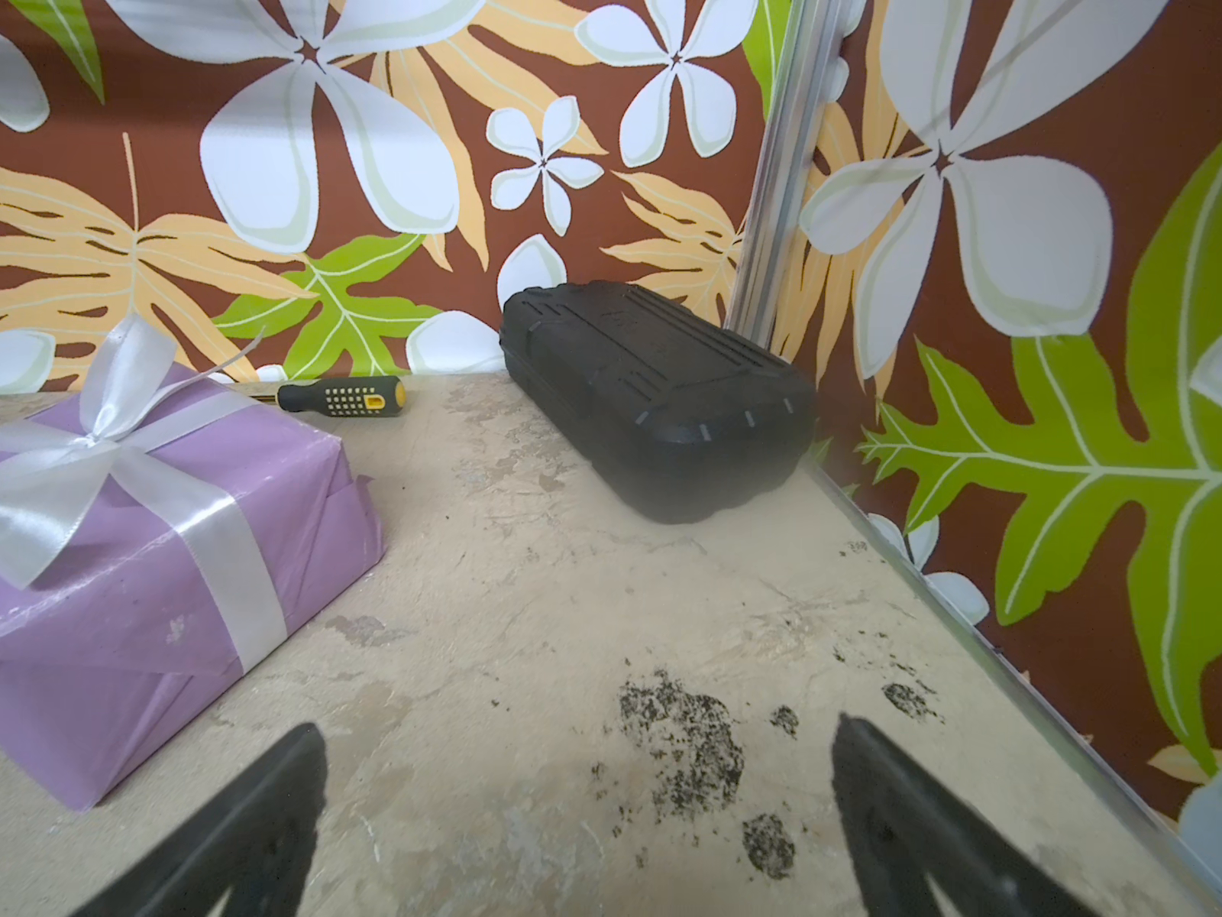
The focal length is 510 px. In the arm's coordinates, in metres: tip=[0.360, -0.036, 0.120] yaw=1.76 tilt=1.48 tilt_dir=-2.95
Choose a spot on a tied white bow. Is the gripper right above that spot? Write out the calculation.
Tied white bow: at (8, 513)
Spot straight below the gripper: below the picture
Offset right in the picture ≈ -0.158 m
Offset up in the picture ≈ 0.056 m
Picture right, in the arm's axes = (cos(yaw), sin(yaw)) = (cos(1.76), sin(1.76)) = (-0.188, 0.982)
Picture up, in the arm's axes = (-sin(yaw), cos(yaw)) = (-0.982, -0.188)
Move = offset right × picture right + offset up × picture up = -0.158 × (-0.188, 0.982) + 0.056 × (-0.982, -0.188) = (-0.025, -0.166) m
Goal = tip + move = (0.360, -0.036) + (-0.025, -0.166) = (0.335, -0.202) m
Length of the move = √((-0.025)² + (-0.166)²) = 0.168 m
Lined up (within 0.02 m)? 0.168 ≥ 0.02, so no
